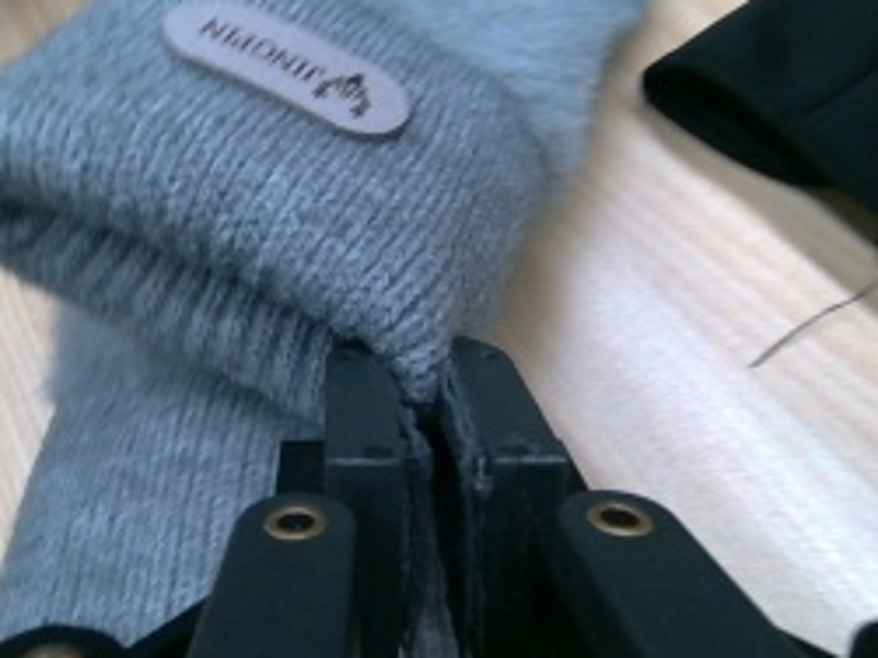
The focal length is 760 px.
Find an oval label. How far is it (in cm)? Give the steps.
Position in the image: (288, 68)
Opposite edges: (172, 9), (406, 119)
Span in the image = sqrt((406 - 172)^2 + (119 - 9)^2) = 259 px
Actual span ≈ 4.0 cm
Distance = focal length * actual span / span in the image = 760 * 4.0 / 259 = 11.7 cm
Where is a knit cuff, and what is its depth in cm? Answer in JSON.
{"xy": [393, 313], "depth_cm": 9.3}
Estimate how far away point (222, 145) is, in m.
0.098
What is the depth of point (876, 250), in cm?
15.5
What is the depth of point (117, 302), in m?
0.111
